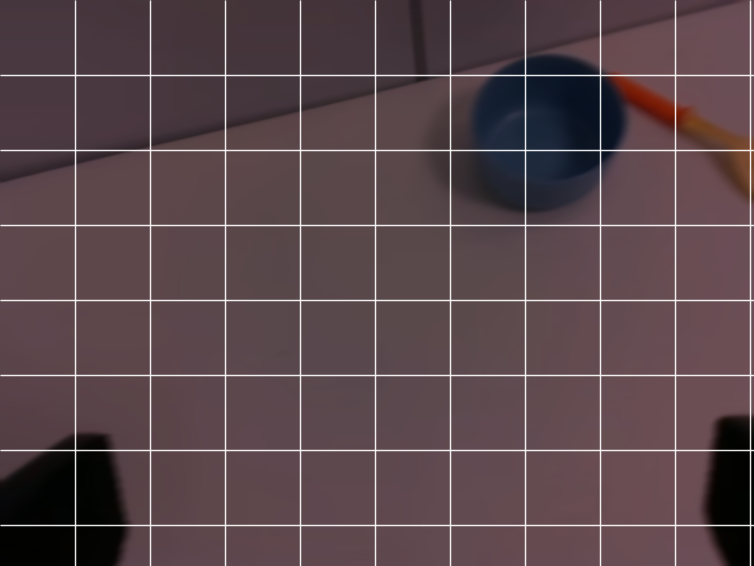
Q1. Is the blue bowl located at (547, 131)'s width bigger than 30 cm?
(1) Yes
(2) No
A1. (2)

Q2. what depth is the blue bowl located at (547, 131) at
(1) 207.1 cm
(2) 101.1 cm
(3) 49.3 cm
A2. (3)

